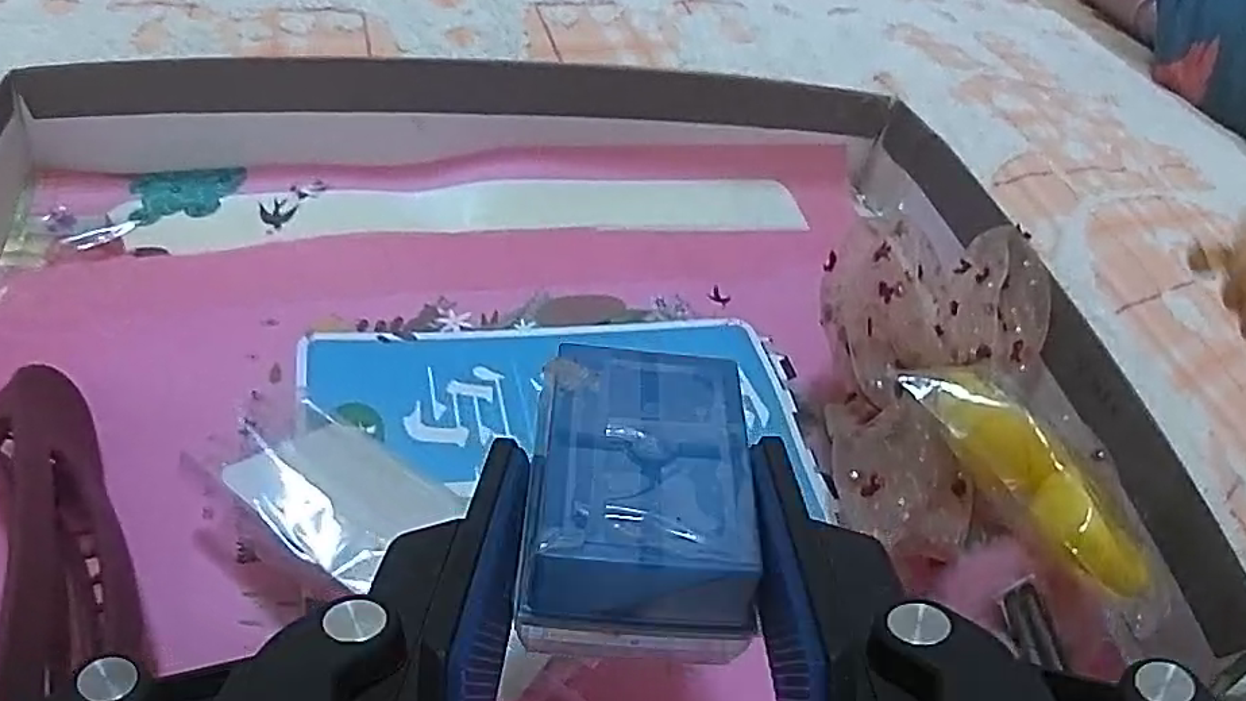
Question: Tell me how wide the small blue box seen at column 644, row 536 is.
Answer: 0.029 m

